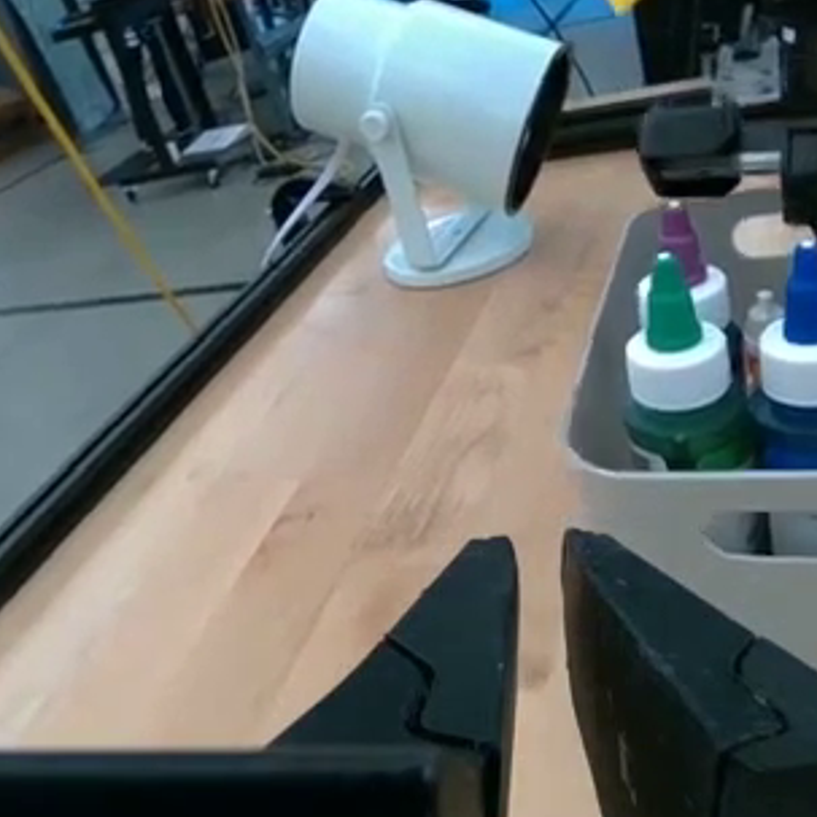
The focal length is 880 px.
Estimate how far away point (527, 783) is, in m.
0.256
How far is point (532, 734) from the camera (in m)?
0.270
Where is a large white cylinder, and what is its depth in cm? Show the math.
Position in the image: (470, 79)
Edge pixels: (404, 149), (452, 6)
Size in the image = sqrt((452 - 404)^2 + (149 - 6)^2) = 151 px
Actual size: about 9.0 cm
Distance from the camera = focal length * actual size / size in the image = 880 * 9.0 / 151 = 52.5 cm
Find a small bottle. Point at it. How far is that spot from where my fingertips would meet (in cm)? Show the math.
Where the fingertips would meet: pixel (530, 554), depth: about 11.0 cm
Small bottle: pixel (691, 430), depth: about 24.2 cm
Forward = object depth - fingertip depth = 24.2 - 11.0 = 13.2 cm
Right of the fingertips: about 5.7 cm
Down from the fingertips: about -1.1 cm
Distance = sqrt(forward^2 + right^2 + down^2) = sqrt(13.2^2 + 5.7^2 + (-1.1)^2) = 14.4 cm
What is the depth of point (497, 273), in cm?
56.9
